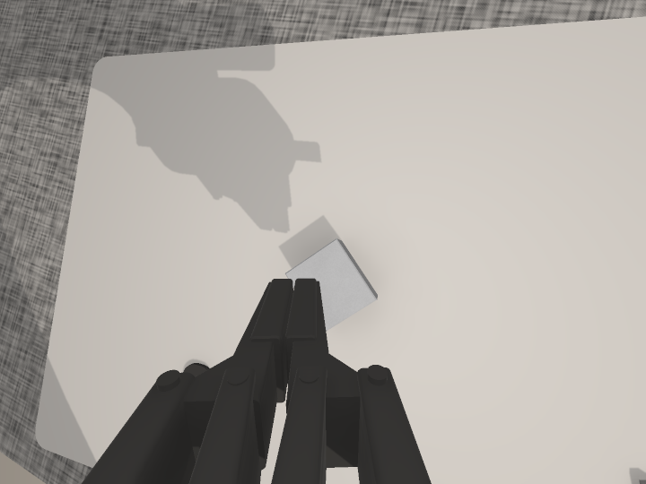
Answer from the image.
Q1. Tell me: point column 388, row 47 or point column 56, row 393, which is nearer the camera? Answer in a sentence.
A1. Point column 388, row 47 and point column 56, row 393 differ in depth, and the closer of them is point column 388, row 47.

Q2. Given point column 63, row 147 and point column 535, row 269, return the one farther from the camera. Answer in a sentence.
A2. Between point column 63, row 147 and point column 535, row 269, the greater distance from the camera belongs to point column 63, row 147.

Q3. What depth does the camera see the block at pixel column 336, row 281 at in inches? Round it. Answer in a sentence.
A3. The camera sees the block at pixel column 336, row 281 at a depth of 6 inches.

